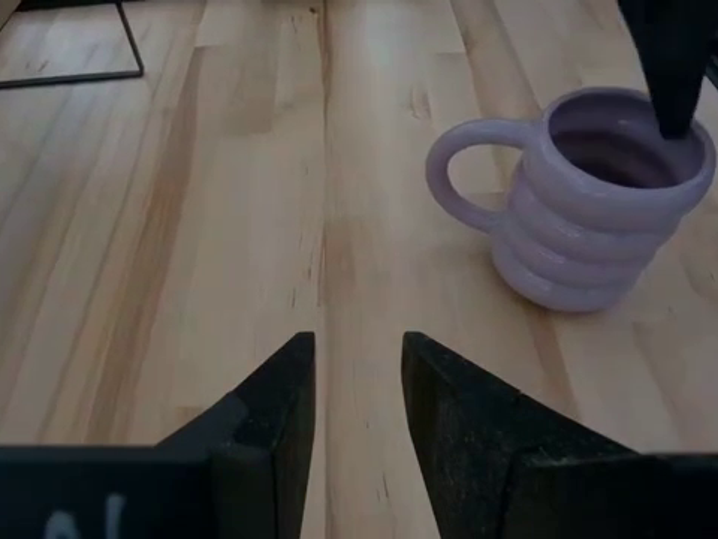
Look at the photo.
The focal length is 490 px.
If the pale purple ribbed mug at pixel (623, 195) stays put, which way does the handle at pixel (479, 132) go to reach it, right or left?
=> right
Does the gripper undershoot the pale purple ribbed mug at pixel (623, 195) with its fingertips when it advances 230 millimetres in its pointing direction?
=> no
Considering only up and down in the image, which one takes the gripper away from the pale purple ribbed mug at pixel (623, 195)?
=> down
